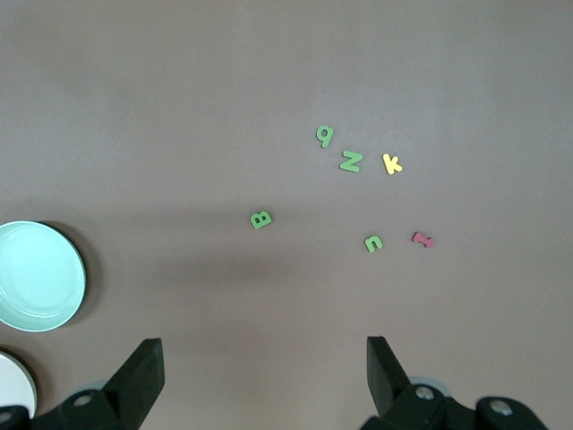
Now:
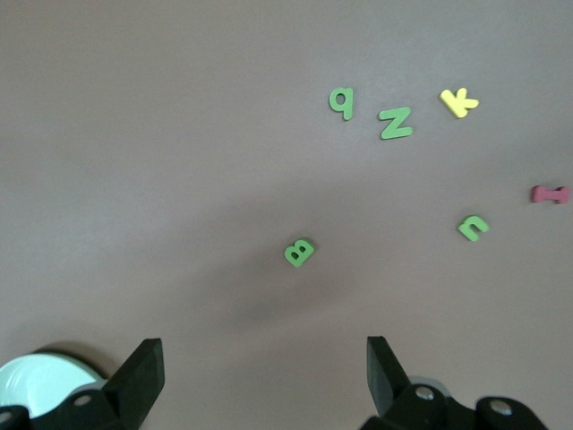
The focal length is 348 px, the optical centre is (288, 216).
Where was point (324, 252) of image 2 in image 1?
[277, 225]
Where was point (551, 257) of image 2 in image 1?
[411, 278]
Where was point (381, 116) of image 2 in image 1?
[344, 154]
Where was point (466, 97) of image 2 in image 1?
[397, 163]
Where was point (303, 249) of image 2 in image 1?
[264, 218]
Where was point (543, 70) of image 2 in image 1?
[443, 165]
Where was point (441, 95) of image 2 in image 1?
[383, 156]
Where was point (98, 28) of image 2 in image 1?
[187, 20]
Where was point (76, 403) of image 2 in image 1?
on the gripper
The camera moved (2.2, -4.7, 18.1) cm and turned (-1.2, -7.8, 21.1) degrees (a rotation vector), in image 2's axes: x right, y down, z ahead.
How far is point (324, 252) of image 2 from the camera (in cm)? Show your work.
In image 1: (277, 225)
Lens distortion: small
Without the rotation = (277, 225) rotated by (1.2, 7.8, -21.1) degrees = (326, 213)
Disparity in y = 213 - 252 = -39 px
Pixels from centre = 213 - 216 = -3 px
Depth = (focal length · move down - pixels from centre · move ahead) / disparity = (348 · (-4.7) - (-3) · 18.1) / (-39) = (-1635.6 - (-54.3)) / (-39) = -1581.3 / (-39) = 40.5 cm
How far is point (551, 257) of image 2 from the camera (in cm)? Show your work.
In image 1: (411, 278)
Lens distortion: small
Without the rotation = (411, 278) rotated by (1.2, 7.8, -21.1) degrees = (480, 214)
Disparity in x = 480 - 551 = -71 px
Pixels from centre = 480 - 288 = 192 px
Depth = (focal length · move right - pixels from centre · move ahead) / disparity = (348 · 2.2 - 192 · 18.1) / (-71) = (765.6 - 3475.2) / (-71) = -2709.6 / (-71) = 38.2 cm
